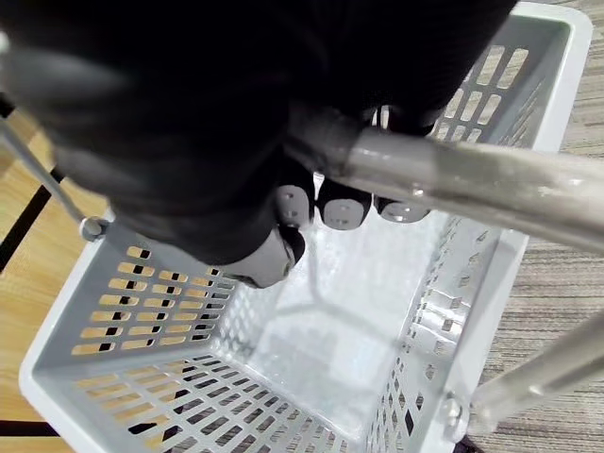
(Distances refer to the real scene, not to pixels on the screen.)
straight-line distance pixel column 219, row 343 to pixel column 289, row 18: 339 mm.
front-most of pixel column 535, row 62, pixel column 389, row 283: Pixel column 535, row 62.
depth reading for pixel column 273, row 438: 251 mm.
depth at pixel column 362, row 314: 343 mm.
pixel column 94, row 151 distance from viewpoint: 49 mm.
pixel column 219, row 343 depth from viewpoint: 336 mm.
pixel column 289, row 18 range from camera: 55 mm.
